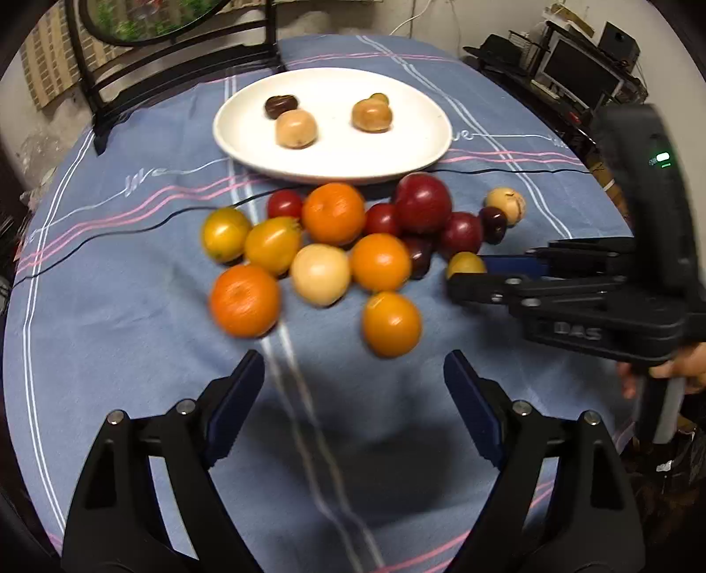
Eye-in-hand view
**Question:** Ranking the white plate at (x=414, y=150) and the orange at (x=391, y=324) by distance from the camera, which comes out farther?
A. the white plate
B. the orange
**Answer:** A. the white plate

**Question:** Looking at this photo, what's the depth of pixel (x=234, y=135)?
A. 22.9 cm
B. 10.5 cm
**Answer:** A. 22.9 cm

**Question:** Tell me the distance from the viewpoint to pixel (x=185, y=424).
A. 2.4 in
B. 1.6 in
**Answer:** A. 2.4 in

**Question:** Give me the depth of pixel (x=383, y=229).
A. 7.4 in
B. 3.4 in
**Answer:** A. 7.4 in

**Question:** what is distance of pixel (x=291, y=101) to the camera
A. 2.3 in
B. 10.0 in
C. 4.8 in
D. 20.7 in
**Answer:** B. 10.0 in

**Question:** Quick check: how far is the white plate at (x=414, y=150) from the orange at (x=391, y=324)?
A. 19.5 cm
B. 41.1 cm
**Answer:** A. 19.5 cm

